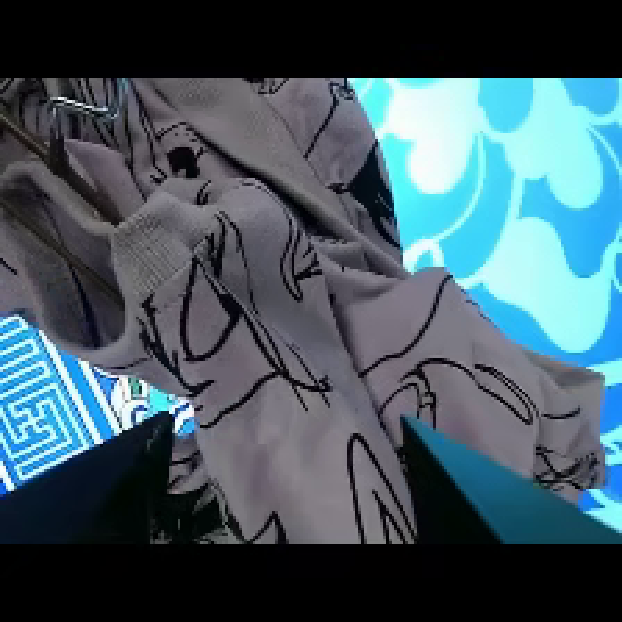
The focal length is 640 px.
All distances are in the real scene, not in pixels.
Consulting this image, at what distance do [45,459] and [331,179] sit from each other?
269 mm

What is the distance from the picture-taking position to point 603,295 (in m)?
0.463

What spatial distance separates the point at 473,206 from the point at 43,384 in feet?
1.065

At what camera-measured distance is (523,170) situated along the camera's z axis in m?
0.453

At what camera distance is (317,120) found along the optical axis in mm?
402

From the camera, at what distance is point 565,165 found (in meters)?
0.454

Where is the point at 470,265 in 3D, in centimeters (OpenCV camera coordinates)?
(14.2, -5.7, 45.3)

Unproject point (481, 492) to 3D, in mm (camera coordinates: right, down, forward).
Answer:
(47, 33, 141)

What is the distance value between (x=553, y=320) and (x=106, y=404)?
1.060 ft

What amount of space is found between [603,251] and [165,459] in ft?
1.301

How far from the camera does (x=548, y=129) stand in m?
0.452

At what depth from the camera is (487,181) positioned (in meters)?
0.452

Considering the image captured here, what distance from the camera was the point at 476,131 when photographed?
17.72 inches

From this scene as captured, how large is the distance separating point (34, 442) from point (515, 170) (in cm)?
38.6

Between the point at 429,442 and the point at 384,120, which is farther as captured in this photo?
the point at 384,120

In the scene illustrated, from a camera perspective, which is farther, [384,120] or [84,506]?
[384,120]

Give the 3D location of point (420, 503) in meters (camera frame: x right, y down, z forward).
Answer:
(0.041, 0.044, 0.176)

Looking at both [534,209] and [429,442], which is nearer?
[429,442]

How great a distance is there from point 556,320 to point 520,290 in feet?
0.115

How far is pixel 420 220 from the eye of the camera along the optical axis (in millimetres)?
448

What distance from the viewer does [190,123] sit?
38.7 centimetres
